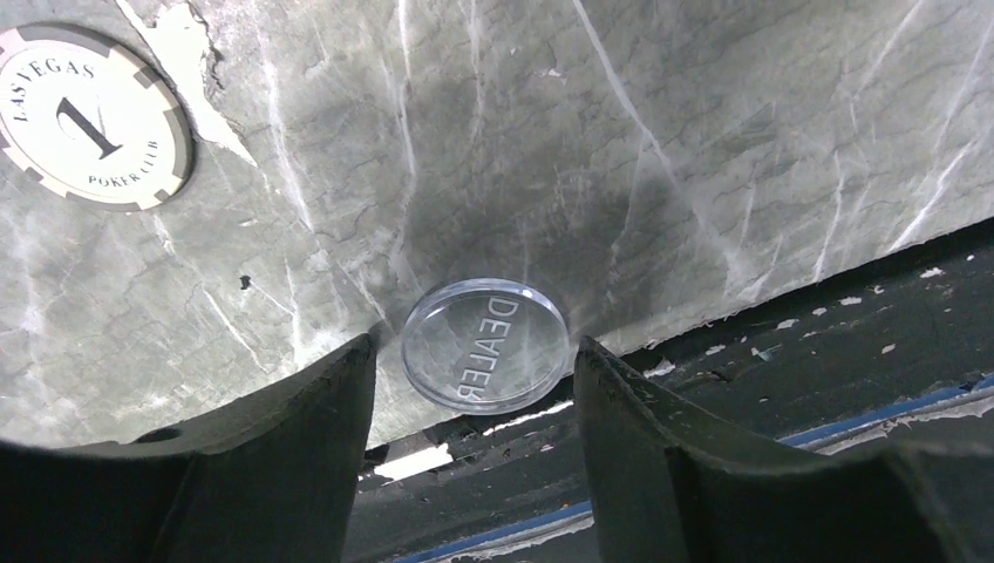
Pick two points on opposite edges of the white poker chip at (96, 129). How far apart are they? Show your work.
Actual size ≈ 3.8 cm
Opposite edges: (96, 33), (96, 202)
Size in pixels = 202 − 33 = 169 px
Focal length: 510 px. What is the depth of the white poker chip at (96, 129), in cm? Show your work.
Depth = focal length × actual size ÷ size in pixels = 510 × 3.8 ÷ 169 = 11.5 cm
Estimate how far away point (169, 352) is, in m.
0.149
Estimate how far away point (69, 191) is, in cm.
11.6
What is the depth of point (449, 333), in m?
0.150
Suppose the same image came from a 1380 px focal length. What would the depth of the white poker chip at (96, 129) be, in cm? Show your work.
Depth = focal length × actual size ÷ size in pixels = 1380 × 3.8 ÷ 169 = 31.0 cm
